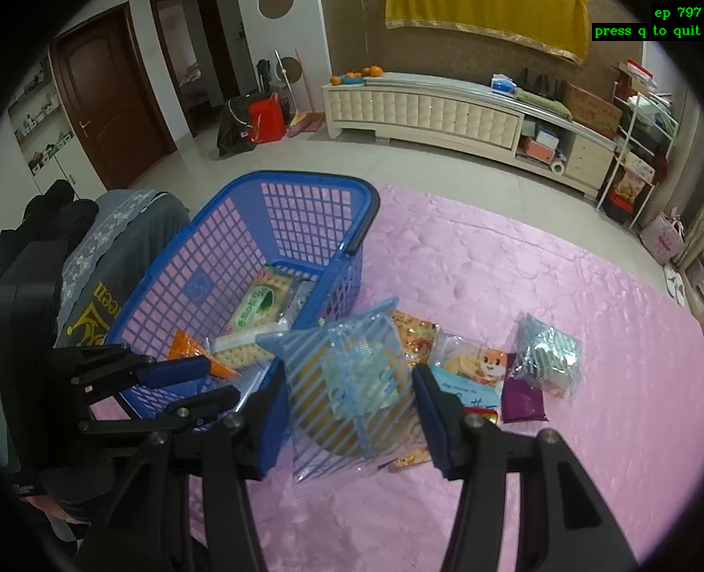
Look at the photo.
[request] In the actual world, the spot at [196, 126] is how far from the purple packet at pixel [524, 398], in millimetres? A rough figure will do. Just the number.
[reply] 3711
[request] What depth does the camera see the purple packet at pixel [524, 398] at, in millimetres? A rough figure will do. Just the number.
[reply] 218
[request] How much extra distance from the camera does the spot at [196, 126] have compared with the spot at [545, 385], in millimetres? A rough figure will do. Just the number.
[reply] 2151
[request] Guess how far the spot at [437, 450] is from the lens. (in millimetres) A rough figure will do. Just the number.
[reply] 75
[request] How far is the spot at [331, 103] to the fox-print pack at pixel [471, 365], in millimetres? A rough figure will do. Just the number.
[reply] 1660
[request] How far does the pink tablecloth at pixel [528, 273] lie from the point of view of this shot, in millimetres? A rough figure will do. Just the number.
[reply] 310
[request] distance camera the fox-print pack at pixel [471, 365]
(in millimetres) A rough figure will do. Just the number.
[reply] 222
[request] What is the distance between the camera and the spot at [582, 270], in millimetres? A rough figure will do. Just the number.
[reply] 302
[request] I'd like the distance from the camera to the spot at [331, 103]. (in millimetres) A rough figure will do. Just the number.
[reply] 1304
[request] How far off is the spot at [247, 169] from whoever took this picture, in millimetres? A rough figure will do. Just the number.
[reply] 1435
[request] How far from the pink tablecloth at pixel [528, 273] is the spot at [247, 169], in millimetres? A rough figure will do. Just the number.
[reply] 1624
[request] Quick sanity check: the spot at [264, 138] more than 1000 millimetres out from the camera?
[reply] Yes.
